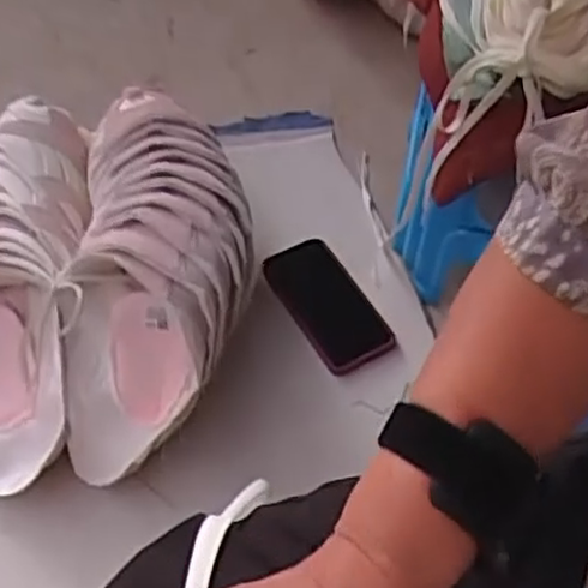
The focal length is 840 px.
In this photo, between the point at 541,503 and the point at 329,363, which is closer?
the point at 541,503

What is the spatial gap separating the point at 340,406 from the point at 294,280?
0.159 metres

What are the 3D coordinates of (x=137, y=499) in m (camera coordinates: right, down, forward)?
(-0.142, 0.187, 0.779)

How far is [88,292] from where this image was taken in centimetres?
77.6

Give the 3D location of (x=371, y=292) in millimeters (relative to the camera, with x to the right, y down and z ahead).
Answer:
(91, -2, 976)

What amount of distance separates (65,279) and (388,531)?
54.5cm

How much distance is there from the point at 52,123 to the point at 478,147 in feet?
1.485

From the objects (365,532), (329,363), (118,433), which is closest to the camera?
(365,532)

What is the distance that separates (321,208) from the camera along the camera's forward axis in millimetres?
1128

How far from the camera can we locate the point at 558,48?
2.136 feet

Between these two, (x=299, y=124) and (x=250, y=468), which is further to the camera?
(x=299, y=124)

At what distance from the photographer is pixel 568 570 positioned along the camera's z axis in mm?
318

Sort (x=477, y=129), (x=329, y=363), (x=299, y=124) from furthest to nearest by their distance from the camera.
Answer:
(x=299, y=124), (x=329, y=363), (x=477, y=129)

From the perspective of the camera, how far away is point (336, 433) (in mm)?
844

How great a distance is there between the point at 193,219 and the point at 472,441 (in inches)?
21.00

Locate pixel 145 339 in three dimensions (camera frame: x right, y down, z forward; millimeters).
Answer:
(-139, 42, 795)

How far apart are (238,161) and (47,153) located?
0.325 metres

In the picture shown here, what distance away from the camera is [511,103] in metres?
0.692

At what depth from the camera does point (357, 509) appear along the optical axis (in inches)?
12.50

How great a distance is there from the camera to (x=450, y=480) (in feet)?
0.982

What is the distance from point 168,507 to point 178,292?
20.0 cm

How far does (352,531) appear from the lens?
0.313 meters
